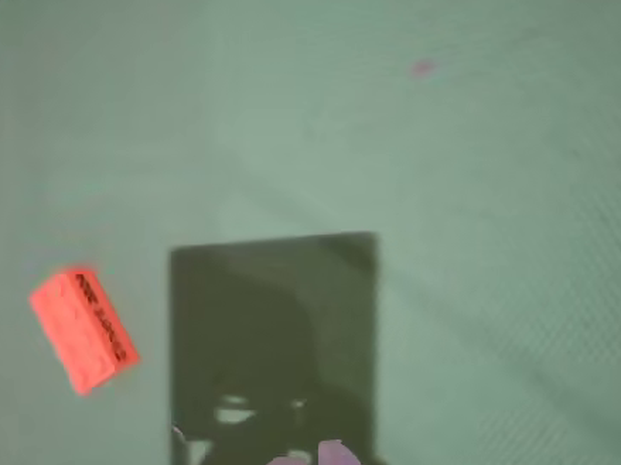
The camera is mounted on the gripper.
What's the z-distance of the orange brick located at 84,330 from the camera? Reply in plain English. Close to 139mm.
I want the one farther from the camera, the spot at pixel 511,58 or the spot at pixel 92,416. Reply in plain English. The spot at pixel 92,416 is the more distant one.
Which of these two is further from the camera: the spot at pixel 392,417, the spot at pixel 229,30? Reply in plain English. The spot at pixel 229,30 is further.
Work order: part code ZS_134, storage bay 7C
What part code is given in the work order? ZS_134
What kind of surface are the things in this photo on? They are on a plain, pale green surface.
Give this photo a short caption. Red block beside a dark, shiny square
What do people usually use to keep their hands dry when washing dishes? Rubber gloves
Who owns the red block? The photo can't tell me that.
